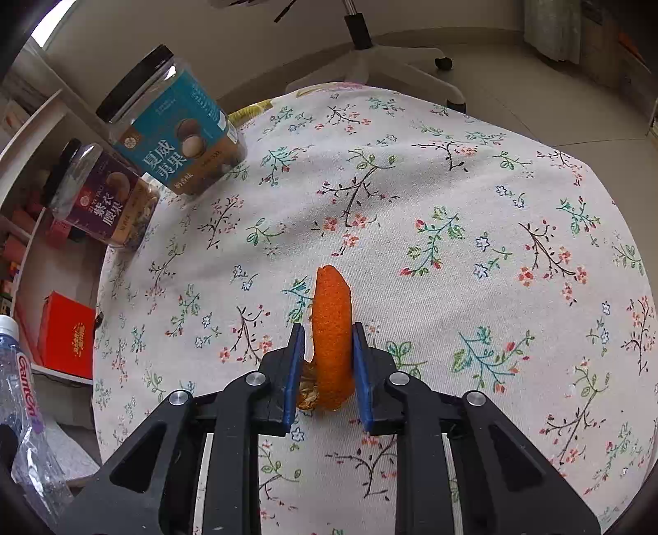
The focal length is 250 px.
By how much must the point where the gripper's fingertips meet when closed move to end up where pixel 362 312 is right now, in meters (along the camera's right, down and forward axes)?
(0.018, -0.012, 0.014)

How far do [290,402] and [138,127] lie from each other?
0.784 ft

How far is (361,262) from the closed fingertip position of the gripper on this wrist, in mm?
51

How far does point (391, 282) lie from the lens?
0.471 ft

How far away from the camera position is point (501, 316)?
0.11m

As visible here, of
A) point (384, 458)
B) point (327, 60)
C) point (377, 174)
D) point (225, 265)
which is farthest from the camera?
point (327, 60)

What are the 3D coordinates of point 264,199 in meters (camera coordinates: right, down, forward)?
(-0.052, -0.056, 0.195)

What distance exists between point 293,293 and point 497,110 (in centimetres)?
73.2

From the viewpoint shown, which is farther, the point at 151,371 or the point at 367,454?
the point at 151,371

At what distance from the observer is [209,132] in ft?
0.64

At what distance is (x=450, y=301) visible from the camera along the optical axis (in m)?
0.13

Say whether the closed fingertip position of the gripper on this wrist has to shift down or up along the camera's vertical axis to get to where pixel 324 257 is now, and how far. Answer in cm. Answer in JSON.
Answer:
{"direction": "up", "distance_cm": 4.4}

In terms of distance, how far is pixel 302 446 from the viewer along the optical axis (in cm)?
12.2

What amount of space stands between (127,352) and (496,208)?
362 millimetres

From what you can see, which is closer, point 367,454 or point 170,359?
point 367,454

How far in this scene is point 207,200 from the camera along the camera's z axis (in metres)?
0.23

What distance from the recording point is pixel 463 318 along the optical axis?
0.12m

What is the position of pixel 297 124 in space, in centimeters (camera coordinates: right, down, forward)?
(-3.2, -14.7, 22.6)

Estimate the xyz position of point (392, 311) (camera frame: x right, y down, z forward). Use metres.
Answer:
(0.035, 0.024, 0.137)

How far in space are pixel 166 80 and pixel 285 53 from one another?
3.101 feet

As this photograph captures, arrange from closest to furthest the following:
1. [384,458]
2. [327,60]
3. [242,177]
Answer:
1. [384,458]
2. [242,177]
3. [327,60]

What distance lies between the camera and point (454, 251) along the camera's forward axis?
13.7cm

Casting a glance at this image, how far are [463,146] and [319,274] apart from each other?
0.492ft

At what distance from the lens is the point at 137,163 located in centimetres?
17.8

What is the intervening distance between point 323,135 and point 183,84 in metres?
0.14

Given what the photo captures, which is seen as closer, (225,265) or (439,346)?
(439,346)

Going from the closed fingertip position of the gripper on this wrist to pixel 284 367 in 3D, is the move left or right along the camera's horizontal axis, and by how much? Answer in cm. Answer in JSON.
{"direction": "left", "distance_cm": 1.7}
